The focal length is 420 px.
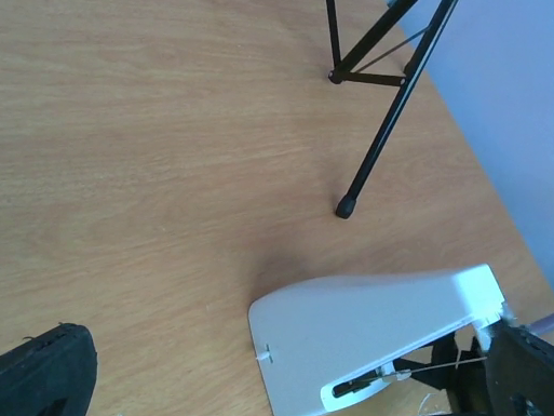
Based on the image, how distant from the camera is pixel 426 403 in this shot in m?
0.435

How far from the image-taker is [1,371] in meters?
0.074

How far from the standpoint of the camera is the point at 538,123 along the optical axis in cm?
67.0

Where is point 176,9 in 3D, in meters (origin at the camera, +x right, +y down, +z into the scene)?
(-0.120, -0.237, 0.500)

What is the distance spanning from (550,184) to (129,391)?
2.238 ft

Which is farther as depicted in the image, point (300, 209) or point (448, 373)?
point (300, 209)

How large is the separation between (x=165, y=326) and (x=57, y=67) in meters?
0.256

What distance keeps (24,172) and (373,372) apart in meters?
0.318

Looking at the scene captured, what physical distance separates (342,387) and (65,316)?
210 mm

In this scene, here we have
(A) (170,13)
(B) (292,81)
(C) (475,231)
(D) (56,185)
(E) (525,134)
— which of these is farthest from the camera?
(E) (525,134)

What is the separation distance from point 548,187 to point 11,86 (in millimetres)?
742

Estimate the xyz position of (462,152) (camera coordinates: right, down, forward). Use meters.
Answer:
(0.313, -0.093, 0.700)

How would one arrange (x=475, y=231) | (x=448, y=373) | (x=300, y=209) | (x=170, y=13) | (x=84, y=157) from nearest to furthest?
(x=84, y=157) < (x=448, y=373) < (x=300, y=209) < (x=170, y=13) < (x=475, y=231)

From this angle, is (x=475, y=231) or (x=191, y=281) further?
(x=475, y=231)

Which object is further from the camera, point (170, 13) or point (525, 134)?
point (525, 134)

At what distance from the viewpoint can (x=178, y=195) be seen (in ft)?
1.294

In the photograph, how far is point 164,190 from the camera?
38.9 cm

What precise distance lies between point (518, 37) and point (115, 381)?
746mm

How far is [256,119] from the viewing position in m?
0.487

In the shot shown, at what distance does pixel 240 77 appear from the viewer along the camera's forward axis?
0.504 meters

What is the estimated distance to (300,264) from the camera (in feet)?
1.416

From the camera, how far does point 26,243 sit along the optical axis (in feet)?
1.029

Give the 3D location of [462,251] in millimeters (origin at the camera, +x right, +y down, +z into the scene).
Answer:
(258, 60, 581)
